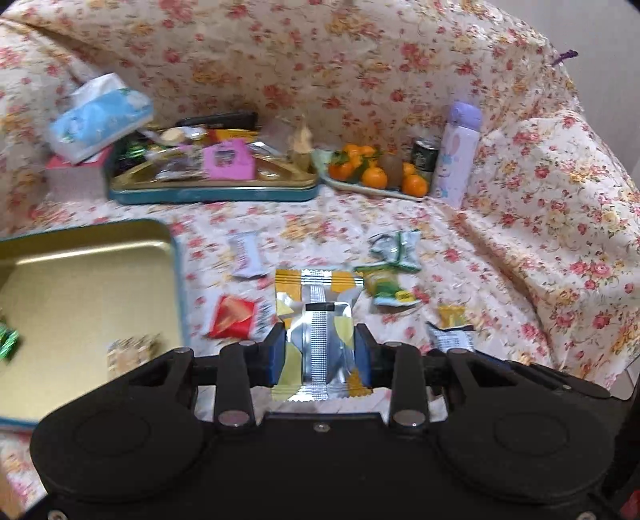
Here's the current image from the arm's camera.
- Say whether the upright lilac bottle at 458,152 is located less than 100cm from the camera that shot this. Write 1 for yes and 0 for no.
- 1
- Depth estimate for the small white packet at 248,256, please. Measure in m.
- 0.302m
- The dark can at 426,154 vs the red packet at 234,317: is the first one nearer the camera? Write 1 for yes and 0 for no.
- 0
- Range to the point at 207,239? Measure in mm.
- 321mm
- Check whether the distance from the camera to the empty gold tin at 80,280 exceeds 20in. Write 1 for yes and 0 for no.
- 0
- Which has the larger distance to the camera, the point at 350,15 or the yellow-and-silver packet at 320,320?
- The point at 350,15
